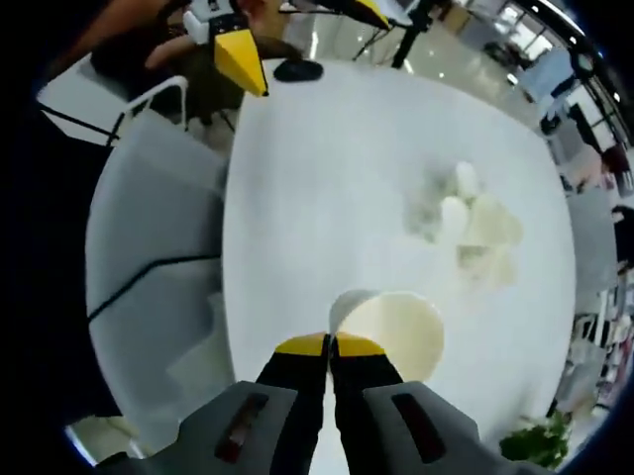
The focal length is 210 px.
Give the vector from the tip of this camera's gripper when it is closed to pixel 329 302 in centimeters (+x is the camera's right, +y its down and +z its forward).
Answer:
(-0.8, 2.5, 13.7)

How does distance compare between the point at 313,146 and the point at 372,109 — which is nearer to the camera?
the point at 313,146

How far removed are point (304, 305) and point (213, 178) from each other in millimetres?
225

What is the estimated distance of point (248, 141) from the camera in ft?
0.953

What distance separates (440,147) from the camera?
33.3 centimetres

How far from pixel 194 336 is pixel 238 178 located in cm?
24.4

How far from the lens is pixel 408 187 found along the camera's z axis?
12.09 inches

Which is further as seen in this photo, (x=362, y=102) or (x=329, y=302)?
(x=362, y=102)

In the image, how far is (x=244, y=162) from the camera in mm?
284

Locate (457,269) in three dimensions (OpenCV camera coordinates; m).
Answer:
(0.213, 0.047, 0.295)

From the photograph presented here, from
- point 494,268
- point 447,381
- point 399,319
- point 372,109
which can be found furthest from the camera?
point 372,109

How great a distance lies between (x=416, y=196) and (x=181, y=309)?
0.384m

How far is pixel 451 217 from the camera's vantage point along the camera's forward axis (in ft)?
0.714

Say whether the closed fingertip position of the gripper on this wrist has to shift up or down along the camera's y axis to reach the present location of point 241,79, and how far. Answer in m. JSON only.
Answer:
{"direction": "up", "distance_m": 0.142}

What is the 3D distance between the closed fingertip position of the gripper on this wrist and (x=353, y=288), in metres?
0.146

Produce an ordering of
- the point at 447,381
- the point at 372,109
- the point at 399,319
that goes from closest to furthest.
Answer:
1. the point at 399,319
2. the point at 447,381
3. the point at 372,109

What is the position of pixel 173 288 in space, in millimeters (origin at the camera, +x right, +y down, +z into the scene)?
(-197, 61, 212)

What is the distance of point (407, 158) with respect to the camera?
317mm

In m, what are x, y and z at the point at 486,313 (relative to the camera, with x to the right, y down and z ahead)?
(0.298, 0.135, 0.290)

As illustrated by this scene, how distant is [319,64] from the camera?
1.046 feet

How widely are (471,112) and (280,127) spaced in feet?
1.604

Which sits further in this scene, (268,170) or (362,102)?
(362,102)

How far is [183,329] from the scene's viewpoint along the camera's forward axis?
0.221m

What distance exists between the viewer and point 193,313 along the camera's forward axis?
24.2cm

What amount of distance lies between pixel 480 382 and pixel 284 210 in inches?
19.72

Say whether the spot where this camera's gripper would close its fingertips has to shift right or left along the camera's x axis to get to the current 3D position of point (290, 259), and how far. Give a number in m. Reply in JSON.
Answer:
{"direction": "left", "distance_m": 0.058}

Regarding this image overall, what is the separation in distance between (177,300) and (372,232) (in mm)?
285
